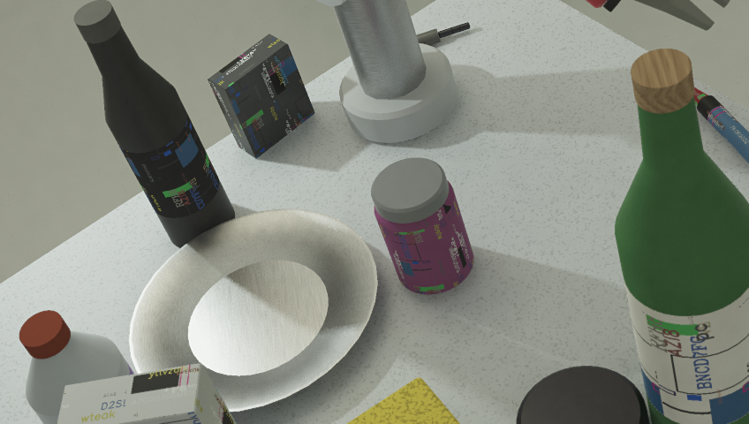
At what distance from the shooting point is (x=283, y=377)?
0.959m

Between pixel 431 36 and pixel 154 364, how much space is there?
0.407 m

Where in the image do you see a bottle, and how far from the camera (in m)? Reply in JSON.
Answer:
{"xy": [154, 131], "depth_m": 1.005}

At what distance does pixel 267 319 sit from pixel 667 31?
1.354m

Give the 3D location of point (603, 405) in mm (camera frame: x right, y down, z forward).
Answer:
(148, 125, 841)

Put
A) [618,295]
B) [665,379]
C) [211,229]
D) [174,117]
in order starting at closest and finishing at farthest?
[665,379]
[618,295]
[174,117]
[211,229]

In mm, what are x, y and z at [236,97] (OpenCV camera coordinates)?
(-118, -98, 1111)

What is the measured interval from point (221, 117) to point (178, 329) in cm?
133.8

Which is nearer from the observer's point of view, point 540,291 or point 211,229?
point 540,291

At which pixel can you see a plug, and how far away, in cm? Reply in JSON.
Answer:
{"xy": [435, 35], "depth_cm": 119.5}

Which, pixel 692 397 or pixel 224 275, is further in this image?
pixel 224 275

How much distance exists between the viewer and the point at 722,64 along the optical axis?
82.13 inches

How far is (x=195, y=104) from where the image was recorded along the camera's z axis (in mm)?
2379

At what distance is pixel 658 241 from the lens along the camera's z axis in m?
0.702

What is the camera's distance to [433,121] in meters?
1.112

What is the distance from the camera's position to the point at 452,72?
1.169m

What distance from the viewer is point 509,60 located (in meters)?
1.160

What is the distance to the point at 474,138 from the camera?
3.613 ft
